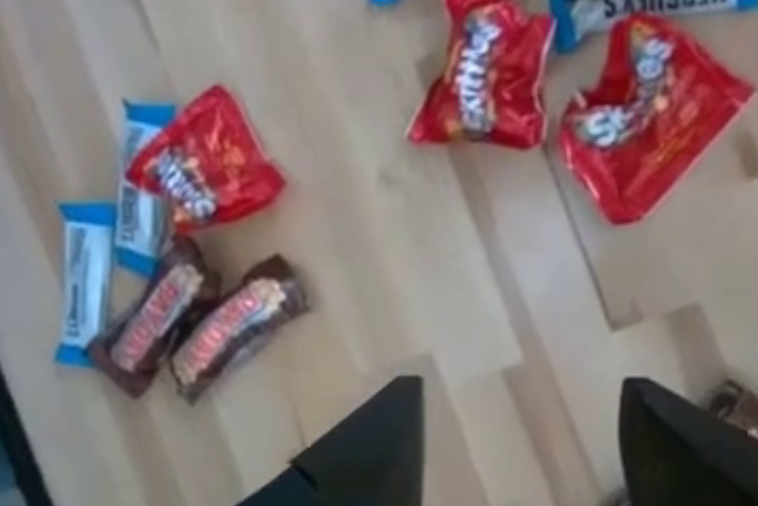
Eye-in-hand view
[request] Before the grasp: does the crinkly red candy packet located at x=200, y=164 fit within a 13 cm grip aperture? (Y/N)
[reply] Y.
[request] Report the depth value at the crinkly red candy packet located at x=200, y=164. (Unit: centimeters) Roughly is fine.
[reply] 35 cm.
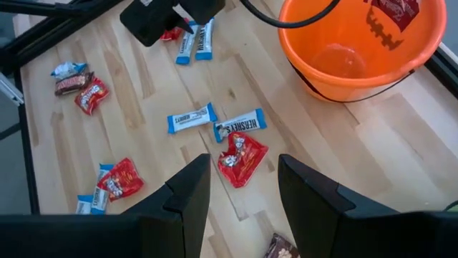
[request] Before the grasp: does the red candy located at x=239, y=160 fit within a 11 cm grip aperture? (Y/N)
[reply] Y.
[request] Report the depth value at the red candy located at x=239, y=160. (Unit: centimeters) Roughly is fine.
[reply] 37 cm.
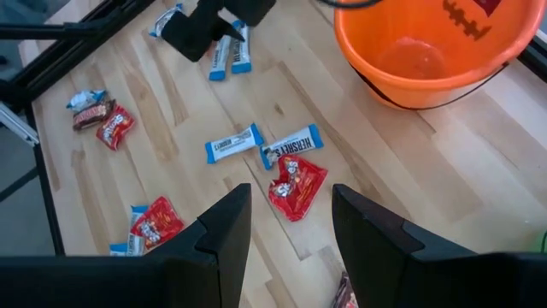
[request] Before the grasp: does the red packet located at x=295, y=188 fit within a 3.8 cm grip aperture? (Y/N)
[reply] N.
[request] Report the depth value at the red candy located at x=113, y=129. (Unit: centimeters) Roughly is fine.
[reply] 49 cm.
